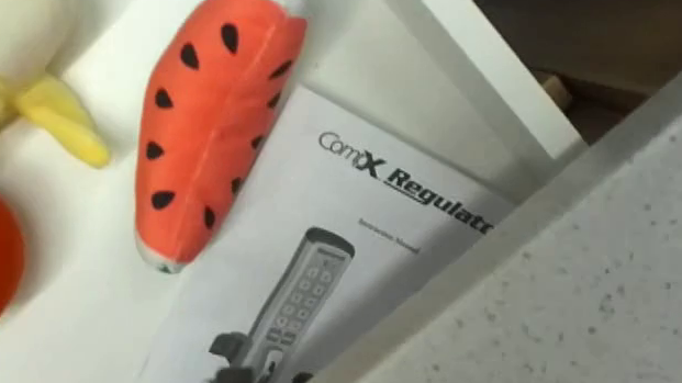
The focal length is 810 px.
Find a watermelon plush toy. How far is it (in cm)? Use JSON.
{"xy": [220, 122], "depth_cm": 33.0}
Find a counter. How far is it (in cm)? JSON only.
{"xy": [594, 268], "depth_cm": 23.7}
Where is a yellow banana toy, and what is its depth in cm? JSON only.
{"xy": [2, 17], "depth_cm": 31.1}
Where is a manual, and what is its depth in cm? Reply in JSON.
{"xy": [309, 279], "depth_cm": 39.8}
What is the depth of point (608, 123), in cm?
35.7
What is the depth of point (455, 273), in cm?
25.8
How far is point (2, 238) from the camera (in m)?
0.357
